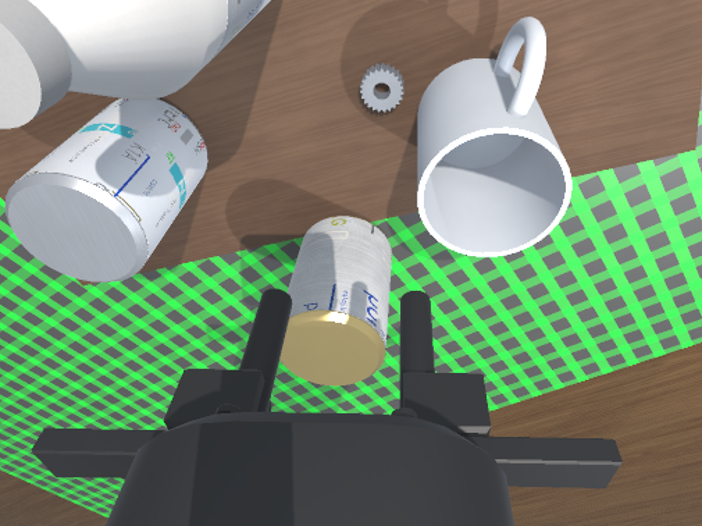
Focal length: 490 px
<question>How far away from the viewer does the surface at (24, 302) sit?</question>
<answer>The camera is 49.0 cm from the surface at (24, 302).</answer>
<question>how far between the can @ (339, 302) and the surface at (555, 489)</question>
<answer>269.9 cm</answer>
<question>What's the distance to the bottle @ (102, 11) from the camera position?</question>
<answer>Depth: 13.4 cm.</answer>
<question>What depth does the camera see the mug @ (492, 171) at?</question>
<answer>Approximately 32.9 cm.</answer>
